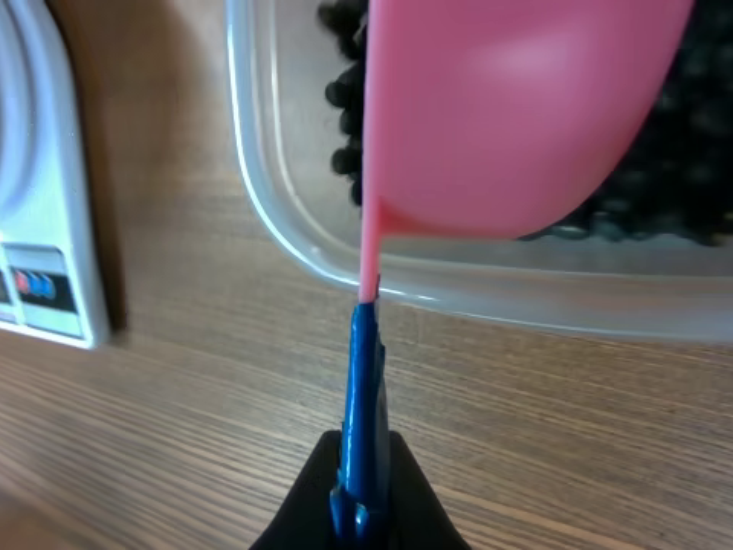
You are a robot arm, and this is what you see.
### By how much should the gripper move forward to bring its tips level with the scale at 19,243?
~7.8 in.

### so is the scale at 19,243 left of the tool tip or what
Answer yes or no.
Yes.

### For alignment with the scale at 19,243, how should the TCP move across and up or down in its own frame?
Left by 8.1 in, down by 1.3 in.

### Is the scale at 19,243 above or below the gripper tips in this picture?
Above.

